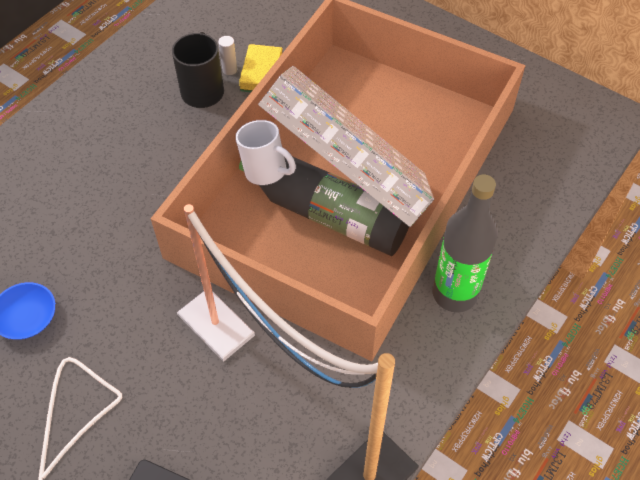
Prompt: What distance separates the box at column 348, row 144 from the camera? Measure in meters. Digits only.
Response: 1.25

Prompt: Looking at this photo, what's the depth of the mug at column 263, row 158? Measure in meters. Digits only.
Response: 1.35

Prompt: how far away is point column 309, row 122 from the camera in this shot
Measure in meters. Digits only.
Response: 1.24

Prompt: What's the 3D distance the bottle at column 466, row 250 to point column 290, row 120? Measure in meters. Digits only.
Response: 0.32

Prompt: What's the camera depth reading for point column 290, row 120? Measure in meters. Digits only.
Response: 1.24

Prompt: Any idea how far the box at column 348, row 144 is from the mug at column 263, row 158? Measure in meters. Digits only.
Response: 0.17

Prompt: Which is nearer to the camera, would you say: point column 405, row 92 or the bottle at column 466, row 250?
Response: bottle at column 466, row 250

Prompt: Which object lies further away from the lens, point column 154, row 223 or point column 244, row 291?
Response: point column 154, row 223

